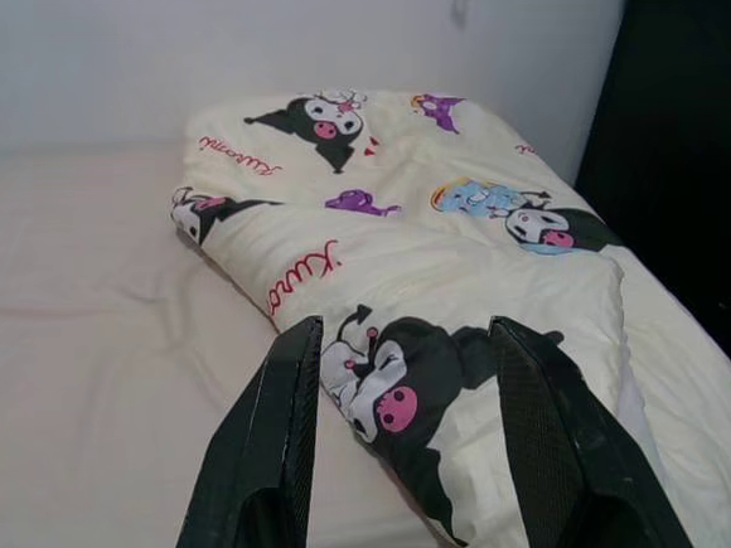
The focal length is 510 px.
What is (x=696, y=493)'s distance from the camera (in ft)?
1.42

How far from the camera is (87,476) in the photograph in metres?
0.45

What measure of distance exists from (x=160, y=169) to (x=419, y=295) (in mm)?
646

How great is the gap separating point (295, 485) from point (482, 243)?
0.51 metres

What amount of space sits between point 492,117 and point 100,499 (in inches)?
35.41

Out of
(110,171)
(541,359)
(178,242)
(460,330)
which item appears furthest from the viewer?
(110,171)

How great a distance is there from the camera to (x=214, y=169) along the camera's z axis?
2.671ft

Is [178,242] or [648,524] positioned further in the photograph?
[178,242]

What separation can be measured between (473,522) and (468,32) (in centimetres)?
96.1

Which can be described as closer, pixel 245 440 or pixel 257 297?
pixel 245 440

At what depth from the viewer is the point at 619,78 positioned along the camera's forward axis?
1116mm

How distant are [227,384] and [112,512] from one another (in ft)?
0.50

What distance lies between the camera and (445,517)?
1.283 feet

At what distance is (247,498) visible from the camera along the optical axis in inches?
2.60

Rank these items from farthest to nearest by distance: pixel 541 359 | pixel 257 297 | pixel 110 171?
pixel 110 171
pixel 257 297
pixel 541 359

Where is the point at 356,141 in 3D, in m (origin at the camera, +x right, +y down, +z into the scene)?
(-0.017, -0.237, 0.915)

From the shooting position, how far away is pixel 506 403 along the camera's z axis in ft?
0.35

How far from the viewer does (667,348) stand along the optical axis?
1.780ft

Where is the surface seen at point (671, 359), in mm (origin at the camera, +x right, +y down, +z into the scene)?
(314, 88, 531)

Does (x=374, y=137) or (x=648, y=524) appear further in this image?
(x=374, y=137)

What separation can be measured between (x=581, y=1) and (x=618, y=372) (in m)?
0.95

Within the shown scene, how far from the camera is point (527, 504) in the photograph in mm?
91

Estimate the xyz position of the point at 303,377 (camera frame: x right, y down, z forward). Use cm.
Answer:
(-1.1, 1.8, 8.7)
